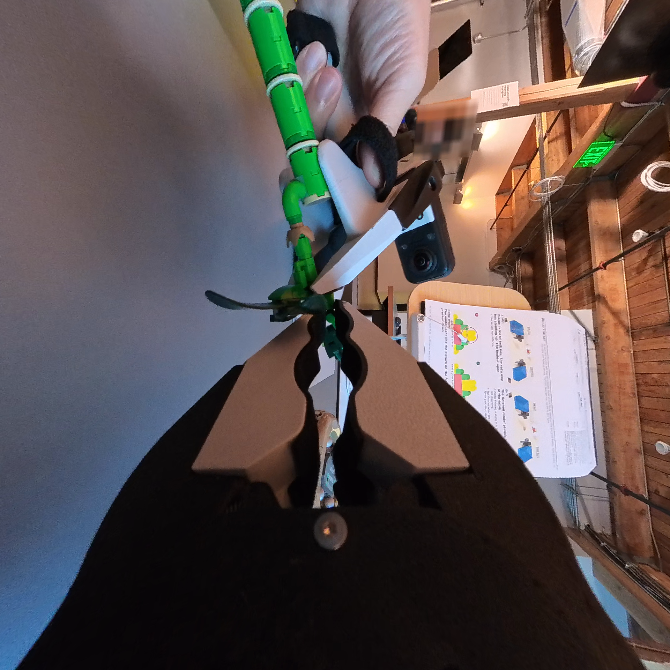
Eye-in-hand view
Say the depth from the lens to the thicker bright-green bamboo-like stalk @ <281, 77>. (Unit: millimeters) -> 115
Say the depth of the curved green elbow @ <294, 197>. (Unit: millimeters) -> 133
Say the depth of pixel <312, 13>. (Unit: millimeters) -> 154
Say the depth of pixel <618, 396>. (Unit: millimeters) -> 3343
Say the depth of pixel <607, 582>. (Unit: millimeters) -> 2909
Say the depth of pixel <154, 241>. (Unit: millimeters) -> 133
